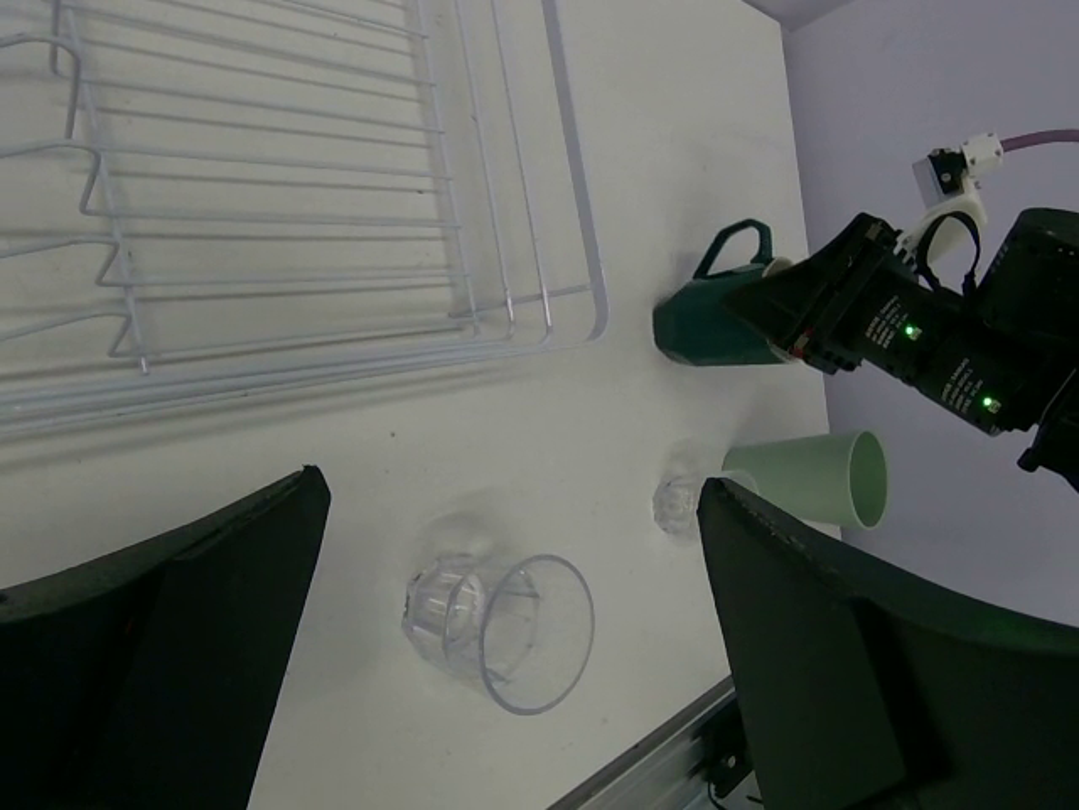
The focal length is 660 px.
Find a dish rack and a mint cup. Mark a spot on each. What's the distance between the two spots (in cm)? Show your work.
Dish rack: at (263, 194), depth ≈ 35.4 cm
Mint cup: at (826, 480), depth ≈ 55.5 cm
Offset across the image ≈ 43.0 cm
Depth offset = 55.5 - 35.4 = 20.1 cm
Straight-line distance = sqrt(offset across the image^2 + depth offset^2) = sqrt(43.0^2 + 20.1^2) = 47.5 cm
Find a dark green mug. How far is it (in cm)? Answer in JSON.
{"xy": [695, 329], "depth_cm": 54.3}
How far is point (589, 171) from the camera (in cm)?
53.6
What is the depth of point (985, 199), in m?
0.707
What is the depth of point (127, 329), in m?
0.306
